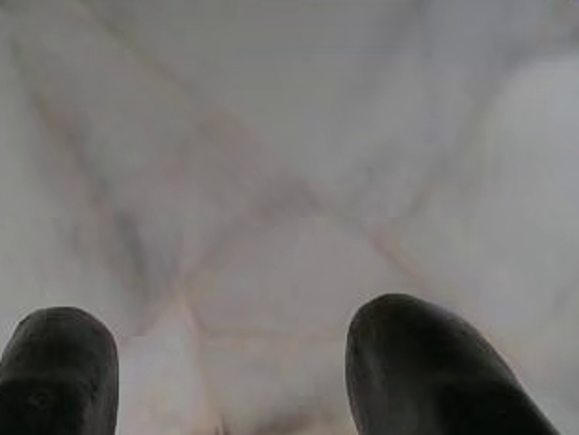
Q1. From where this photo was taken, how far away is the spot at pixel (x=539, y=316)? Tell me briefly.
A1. It's roughly 67.1 centimetres from the lens.

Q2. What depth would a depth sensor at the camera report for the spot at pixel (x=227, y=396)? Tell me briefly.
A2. Depth: 65.2 centimetres.

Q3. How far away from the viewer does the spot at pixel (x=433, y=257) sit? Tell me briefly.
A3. Roughly 68.3 centimetres from the viewpoint.

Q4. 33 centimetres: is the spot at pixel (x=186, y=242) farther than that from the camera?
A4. yes

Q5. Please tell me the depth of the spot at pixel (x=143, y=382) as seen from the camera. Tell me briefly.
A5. Its depth is about 65.5 centimetres.

